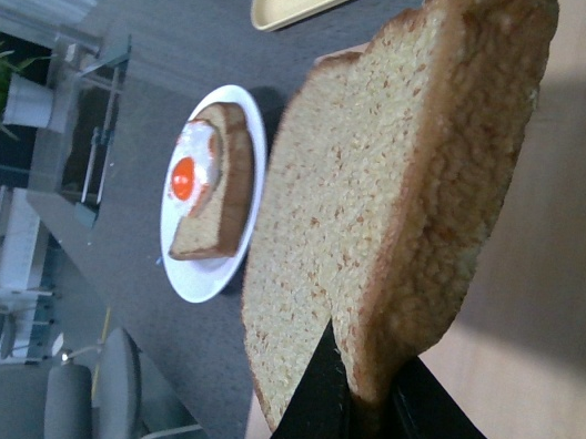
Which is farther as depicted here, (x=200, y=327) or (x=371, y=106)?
(x=200, y=327)

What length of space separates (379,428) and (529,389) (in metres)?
0.124

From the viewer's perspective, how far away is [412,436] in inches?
2.47

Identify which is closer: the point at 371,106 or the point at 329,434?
the point at 329,434

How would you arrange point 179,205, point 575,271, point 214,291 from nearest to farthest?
1. point 575,271
2. point 214,291
3. point 179,205

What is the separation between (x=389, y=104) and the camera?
8.5cm

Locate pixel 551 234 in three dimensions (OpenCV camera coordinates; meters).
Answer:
(0.098, 0.006, 0.163)

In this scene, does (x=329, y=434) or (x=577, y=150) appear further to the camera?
(x=577, y=150)

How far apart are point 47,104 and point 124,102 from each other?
30.52 inches

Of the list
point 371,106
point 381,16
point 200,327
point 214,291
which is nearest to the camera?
point 371,106

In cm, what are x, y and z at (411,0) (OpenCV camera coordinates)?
(6.8, -12.6, 25.2)

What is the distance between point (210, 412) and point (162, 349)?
14.9 centimetres

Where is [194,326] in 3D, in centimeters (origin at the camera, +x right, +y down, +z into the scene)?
(-10.3, 11.2, 46.4)

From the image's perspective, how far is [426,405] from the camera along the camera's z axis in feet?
0.225

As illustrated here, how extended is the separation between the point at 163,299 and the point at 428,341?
1.715 ft

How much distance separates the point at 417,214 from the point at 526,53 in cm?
2.9

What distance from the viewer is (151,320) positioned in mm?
589

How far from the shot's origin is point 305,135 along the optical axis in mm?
167

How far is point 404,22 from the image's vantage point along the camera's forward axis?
86 millimetres

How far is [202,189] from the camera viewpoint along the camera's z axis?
1.178 ft

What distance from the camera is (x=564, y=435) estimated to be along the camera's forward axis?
5.91 inches

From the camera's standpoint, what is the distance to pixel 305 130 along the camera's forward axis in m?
0.168

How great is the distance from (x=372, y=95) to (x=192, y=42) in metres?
0.545
